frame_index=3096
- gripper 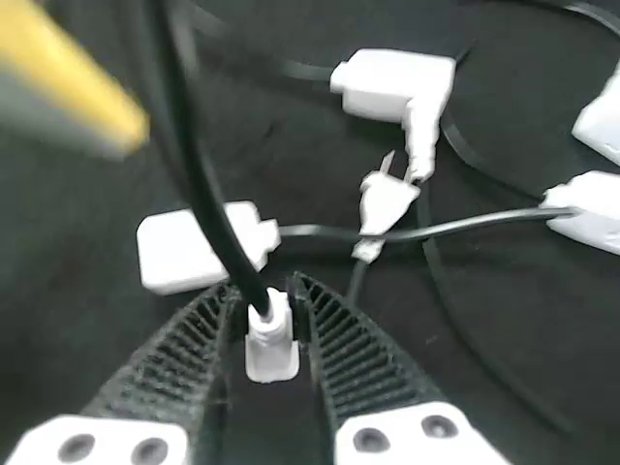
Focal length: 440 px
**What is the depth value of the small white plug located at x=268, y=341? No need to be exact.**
12 centimeters

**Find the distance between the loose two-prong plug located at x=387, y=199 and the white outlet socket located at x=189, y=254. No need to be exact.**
9 centimeters

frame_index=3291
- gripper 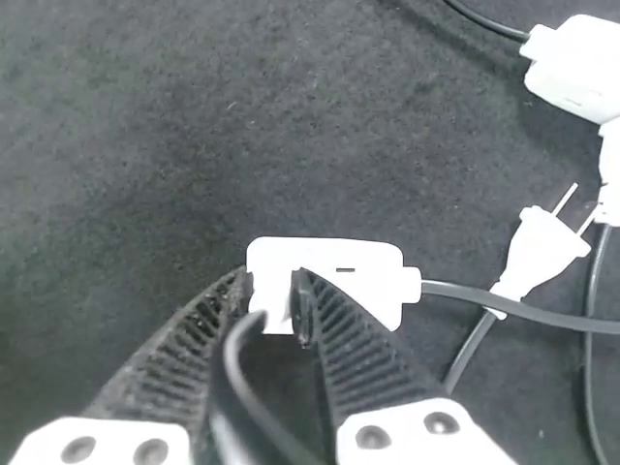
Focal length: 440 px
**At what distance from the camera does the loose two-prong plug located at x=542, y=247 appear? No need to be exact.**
15 centimeters

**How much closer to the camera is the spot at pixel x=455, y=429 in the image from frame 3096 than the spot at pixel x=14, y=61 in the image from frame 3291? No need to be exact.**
8 centimeters

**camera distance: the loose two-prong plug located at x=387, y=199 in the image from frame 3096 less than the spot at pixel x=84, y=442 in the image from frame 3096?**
no

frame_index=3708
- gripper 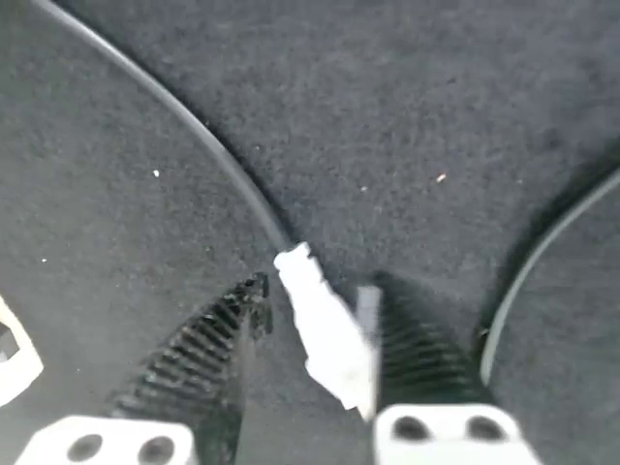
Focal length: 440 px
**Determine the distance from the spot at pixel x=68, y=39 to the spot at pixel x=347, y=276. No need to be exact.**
9 centimeters

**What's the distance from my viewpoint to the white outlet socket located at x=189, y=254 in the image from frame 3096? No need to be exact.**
18 centimeters

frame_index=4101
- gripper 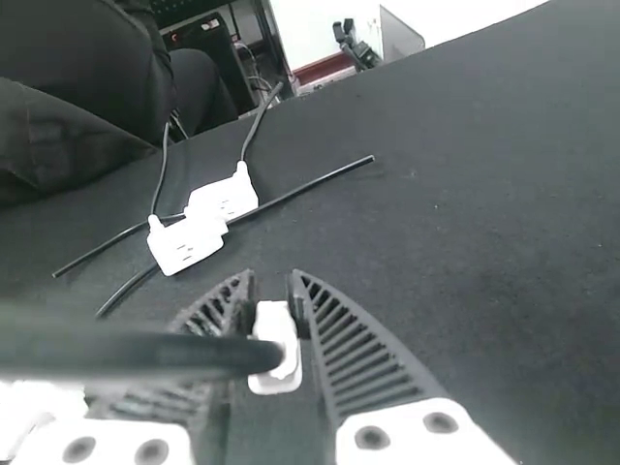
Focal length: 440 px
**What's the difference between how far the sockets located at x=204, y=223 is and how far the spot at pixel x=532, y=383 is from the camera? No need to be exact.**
11 centimeters

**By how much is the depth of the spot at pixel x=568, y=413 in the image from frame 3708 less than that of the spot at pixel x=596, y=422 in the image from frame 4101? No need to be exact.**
7 centimeters

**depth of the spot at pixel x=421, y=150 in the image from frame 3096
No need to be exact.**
21 centimeters

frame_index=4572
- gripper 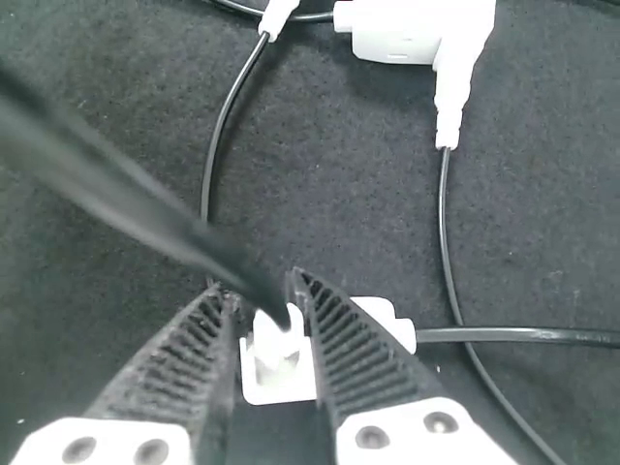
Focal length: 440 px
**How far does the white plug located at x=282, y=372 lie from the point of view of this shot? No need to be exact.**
12 centimeters

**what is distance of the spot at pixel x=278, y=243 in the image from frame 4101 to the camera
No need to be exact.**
32 centimeters

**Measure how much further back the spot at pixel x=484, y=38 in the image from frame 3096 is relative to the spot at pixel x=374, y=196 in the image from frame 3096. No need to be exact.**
5 centimeters

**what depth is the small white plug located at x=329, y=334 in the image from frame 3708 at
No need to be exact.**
12 centimeters

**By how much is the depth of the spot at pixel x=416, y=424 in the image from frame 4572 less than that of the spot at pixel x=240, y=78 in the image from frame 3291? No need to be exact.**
8 centimeters

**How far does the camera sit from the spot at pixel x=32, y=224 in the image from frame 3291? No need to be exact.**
15 centimeters

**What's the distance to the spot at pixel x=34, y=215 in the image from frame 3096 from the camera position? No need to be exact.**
21 centimeters

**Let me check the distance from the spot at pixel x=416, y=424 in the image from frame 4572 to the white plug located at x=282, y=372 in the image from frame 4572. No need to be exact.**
5 centimeters

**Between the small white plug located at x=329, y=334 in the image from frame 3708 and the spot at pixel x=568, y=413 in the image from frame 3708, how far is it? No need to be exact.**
7 centimeters

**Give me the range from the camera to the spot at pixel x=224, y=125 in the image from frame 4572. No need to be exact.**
16 centimeters

